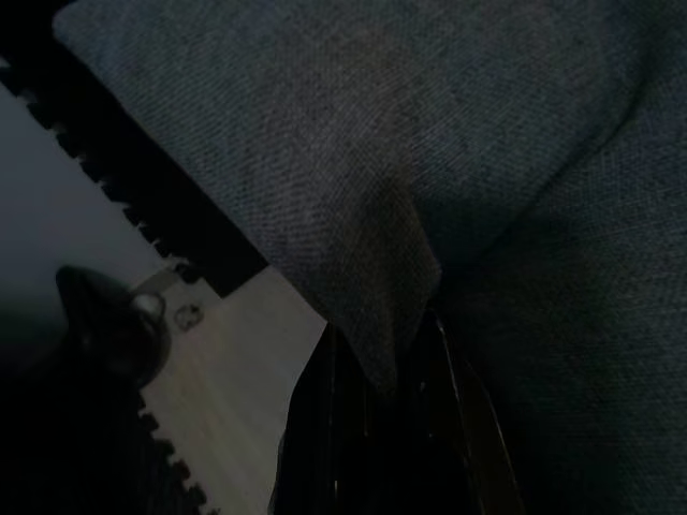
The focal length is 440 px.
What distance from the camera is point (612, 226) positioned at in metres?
0.079

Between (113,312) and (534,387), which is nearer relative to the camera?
(534,387)

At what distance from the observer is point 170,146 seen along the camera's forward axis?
7.0 cm

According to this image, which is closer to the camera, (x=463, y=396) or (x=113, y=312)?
(x=463, y=396)

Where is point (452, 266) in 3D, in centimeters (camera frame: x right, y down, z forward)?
(2.1, 0.2, 8.8)

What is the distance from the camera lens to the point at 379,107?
68 mm

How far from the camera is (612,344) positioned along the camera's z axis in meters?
0.078

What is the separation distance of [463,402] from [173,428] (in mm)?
868

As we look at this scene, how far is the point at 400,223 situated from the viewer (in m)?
0.070

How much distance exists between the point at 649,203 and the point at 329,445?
6.8 cm

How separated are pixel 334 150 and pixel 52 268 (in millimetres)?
925

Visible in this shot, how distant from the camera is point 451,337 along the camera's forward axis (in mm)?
77

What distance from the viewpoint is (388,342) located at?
72mm

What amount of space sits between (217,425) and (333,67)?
2.767ft

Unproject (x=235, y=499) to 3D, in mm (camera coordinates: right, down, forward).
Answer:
(-191, 416, 745)

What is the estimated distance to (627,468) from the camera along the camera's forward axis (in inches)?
3.02

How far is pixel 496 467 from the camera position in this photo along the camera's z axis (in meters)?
0.063

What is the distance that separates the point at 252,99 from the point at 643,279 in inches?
2.86

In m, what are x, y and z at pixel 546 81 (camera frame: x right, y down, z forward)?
(0.033, -0.029, 0.073)
